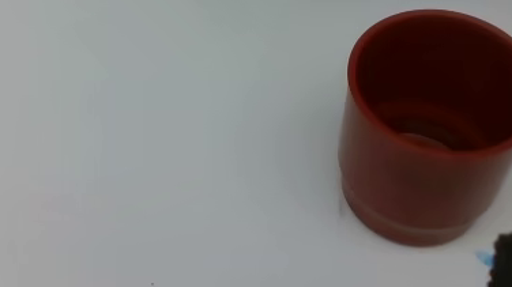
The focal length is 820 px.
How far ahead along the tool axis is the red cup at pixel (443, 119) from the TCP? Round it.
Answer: 29 centimetres from the fingertips.
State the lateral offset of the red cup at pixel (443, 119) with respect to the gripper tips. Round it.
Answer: I'd say 12 centimetres to the right.
